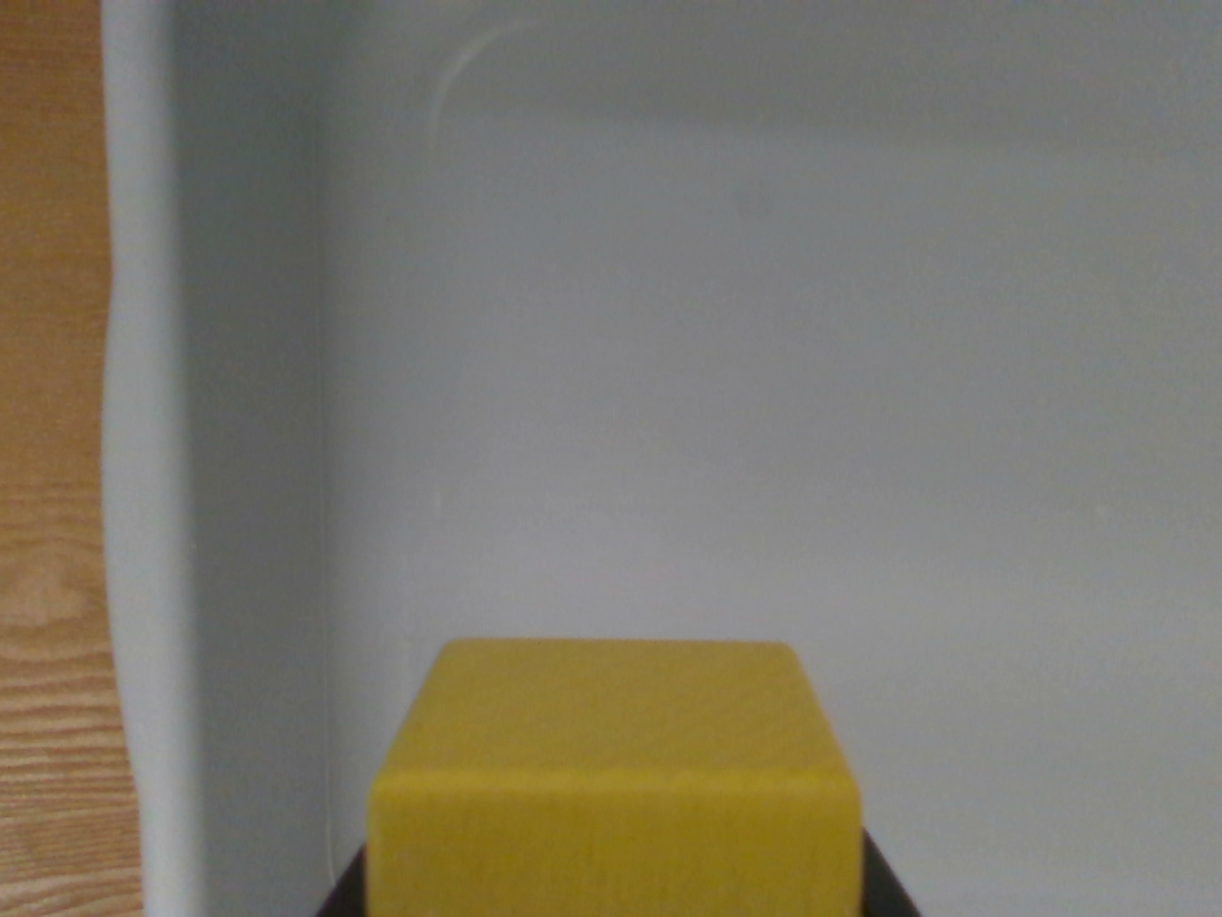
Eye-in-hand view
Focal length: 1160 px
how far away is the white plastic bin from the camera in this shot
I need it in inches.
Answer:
16.0 inches
